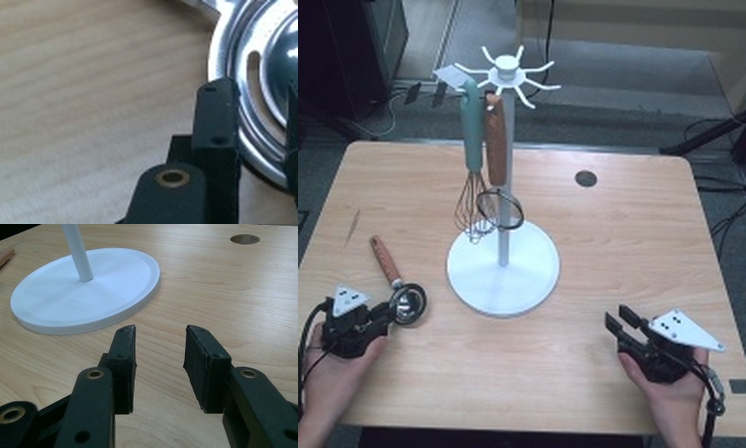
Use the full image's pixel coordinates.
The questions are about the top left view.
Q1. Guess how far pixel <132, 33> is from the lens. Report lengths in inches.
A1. Looks like 5.1in.

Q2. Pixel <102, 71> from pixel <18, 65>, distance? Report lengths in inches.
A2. Somewhere around 0.9in.

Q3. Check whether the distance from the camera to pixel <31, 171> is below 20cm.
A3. yes

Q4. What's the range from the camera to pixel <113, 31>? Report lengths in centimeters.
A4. Its depth is about 12.9cm.

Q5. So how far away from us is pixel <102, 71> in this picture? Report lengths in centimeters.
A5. 12.3cm or so.

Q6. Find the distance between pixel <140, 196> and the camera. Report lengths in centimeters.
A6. It's 6.3cm away.

